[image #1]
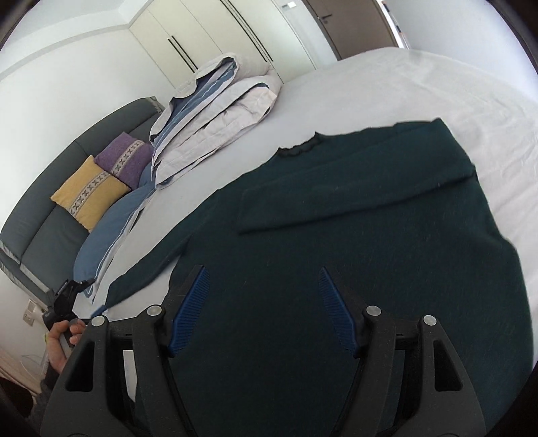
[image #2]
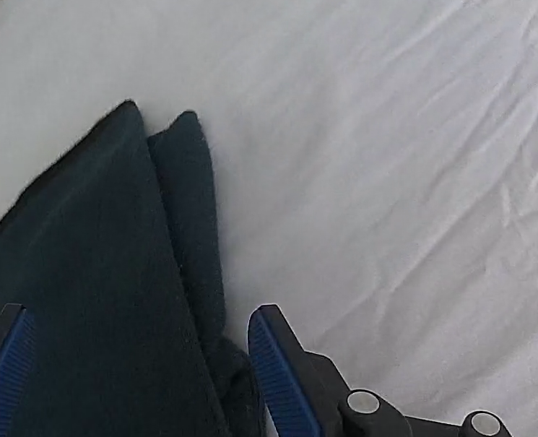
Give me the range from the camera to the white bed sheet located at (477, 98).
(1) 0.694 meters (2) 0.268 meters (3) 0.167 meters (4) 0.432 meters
3
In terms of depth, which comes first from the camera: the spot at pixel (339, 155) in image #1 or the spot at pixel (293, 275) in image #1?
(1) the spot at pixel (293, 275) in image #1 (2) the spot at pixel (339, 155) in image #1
1
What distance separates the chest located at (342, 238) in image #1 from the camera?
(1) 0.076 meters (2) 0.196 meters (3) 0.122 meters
2
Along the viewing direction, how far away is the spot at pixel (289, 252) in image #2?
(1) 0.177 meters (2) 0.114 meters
1
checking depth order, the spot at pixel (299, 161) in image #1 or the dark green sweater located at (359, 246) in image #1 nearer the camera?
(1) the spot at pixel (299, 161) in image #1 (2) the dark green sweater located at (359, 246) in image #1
2
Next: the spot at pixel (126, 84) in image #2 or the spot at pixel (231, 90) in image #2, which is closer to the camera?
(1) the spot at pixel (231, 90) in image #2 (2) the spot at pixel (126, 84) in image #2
1
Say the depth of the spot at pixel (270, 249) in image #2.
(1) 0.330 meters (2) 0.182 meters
2
